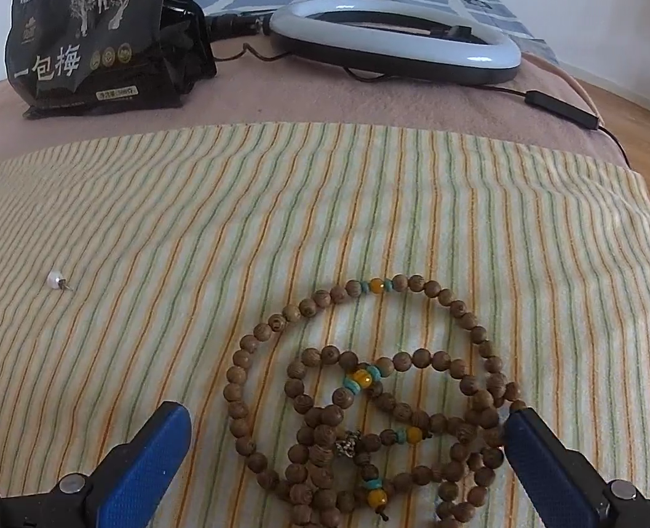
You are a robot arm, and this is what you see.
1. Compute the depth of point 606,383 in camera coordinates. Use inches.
4.6 inches
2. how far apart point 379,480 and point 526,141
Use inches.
9.1 inches
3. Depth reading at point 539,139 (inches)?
9.0 inches
